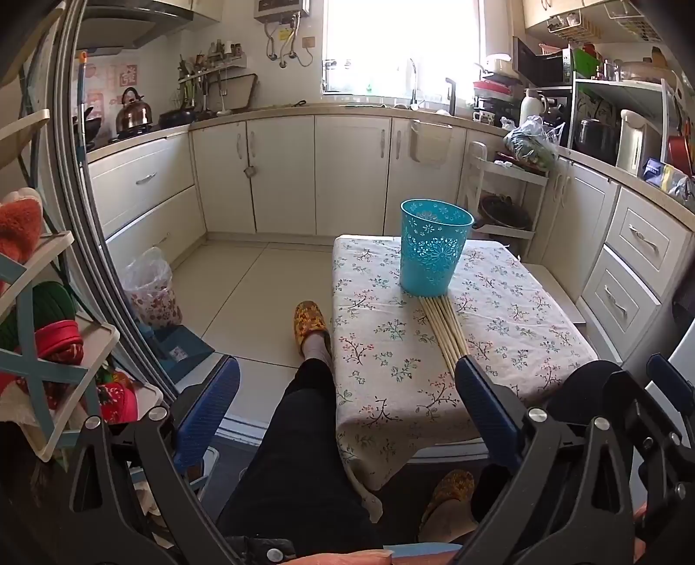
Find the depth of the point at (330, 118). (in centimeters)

Relative to the camera, the point at (330, 118) sits at a depth of 111 centimeters.

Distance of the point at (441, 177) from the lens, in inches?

Looking through the camera, the point at (441, 177) is about 48 inches away.

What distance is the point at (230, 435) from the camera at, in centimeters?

The point at (230, 435) appears at a camera distance of 64 centimeters.

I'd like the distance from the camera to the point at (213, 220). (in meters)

From the lens, the point at (213, 220) is about 1.50 meters away.

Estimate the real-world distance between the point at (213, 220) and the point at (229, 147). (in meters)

Measured in 3D, the distance from the point at (213, 220) to the point at (229, 147) is 0.48 meters.

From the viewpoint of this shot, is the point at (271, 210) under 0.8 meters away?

nope

